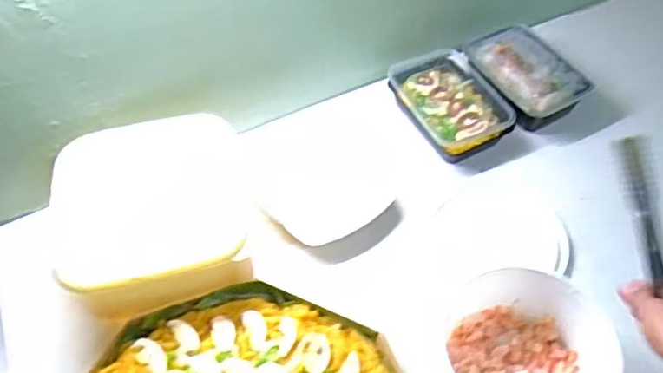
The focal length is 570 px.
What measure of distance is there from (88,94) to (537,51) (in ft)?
2.05

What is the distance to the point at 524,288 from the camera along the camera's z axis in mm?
609

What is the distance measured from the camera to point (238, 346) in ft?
1.95

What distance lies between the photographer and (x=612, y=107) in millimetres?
807

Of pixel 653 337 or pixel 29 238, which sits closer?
pixel 653 337

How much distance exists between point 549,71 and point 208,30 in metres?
0.48

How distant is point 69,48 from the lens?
1.995 feet

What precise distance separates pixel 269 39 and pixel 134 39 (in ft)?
0.56

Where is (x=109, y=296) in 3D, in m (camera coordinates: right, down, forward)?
(-0.226, 0.112, 0.580)

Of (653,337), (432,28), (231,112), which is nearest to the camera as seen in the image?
(653,337)

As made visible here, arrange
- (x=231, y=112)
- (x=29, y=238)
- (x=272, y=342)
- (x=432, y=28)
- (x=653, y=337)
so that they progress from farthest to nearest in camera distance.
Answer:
(x=432, y=28)
(x=231, y=112)
(x=29, y=238)
(x=272, y=342)
(x=653, y=337)

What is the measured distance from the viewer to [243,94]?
30.48 inches

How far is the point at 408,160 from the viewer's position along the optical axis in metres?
0.79

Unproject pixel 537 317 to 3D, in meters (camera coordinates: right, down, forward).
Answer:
(0.227, 0.145, 0.627)

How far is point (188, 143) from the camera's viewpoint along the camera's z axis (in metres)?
0.74

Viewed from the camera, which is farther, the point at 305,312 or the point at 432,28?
the point at 432,28

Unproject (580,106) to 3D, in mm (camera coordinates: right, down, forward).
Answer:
(352, -114, 806)

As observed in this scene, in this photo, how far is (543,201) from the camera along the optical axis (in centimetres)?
74.8

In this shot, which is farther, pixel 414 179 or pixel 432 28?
pixel 432 28

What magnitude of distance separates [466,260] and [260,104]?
1.151 feet

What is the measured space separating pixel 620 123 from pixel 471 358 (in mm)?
426

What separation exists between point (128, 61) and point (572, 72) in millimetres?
603

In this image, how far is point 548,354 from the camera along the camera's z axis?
0.61 meters
